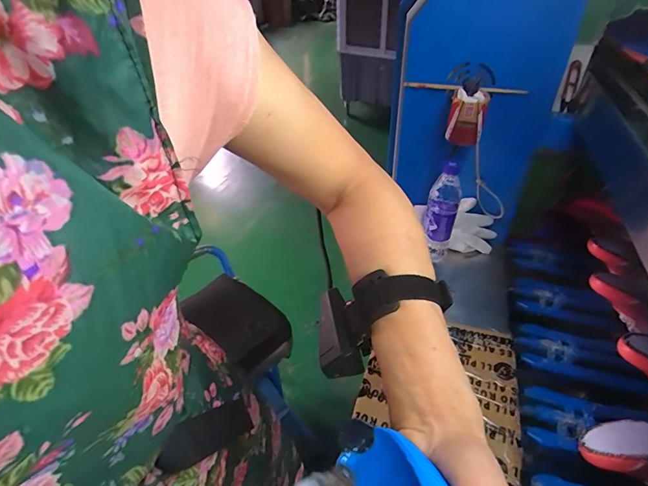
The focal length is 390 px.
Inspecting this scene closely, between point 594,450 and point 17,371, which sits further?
point 594,450

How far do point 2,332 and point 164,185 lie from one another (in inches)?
3.58

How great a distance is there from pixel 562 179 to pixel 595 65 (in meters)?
0.270

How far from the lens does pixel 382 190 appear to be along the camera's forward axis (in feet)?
1.081

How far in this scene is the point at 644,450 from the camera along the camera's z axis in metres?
0.492

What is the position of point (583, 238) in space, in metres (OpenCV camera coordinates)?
(0.624, -0.010, 0.867)

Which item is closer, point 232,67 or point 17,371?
point 17,371

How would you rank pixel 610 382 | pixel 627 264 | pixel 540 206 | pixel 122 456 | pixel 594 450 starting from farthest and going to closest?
1. pixel 540 206
2. pixel 627 264
3. pixel 610 382
4. pixel 594 450
5. pixel 122 456

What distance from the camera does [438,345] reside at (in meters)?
0.253

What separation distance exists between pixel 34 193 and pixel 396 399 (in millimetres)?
216

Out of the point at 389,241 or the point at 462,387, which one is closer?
the point at 462,387

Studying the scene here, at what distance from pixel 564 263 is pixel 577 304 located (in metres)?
0.130

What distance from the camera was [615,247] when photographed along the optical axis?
70.9 centimetres

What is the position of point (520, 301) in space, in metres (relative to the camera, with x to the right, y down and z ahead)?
(0.412, 0.122, 0.767)

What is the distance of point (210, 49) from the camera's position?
0.218 m

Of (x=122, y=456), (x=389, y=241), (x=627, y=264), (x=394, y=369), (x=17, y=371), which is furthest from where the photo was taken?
(x=627, y=264)

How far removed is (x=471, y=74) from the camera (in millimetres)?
693

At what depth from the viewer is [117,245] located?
166 millimetres

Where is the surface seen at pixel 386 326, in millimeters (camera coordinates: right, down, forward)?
(46, 60, 274)

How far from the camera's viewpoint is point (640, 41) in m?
0.669

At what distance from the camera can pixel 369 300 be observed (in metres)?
0.285

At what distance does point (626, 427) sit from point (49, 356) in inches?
27.85

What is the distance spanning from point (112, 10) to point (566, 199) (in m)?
0.988
